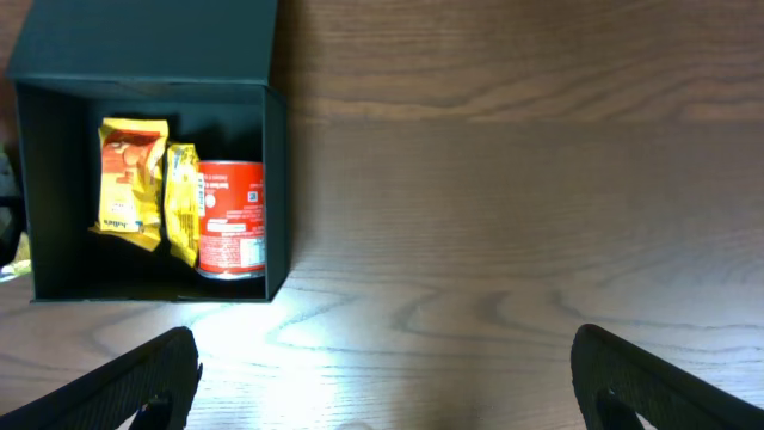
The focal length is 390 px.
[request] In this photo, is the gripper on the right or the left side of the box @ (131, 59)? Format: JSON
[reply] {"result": "right"}
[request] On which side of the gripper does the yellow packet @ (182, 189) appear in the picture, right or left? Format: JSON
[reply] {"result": "left"}
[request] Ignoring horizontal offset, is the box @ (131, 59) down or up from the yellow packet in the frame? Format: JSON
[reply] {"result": "up"}
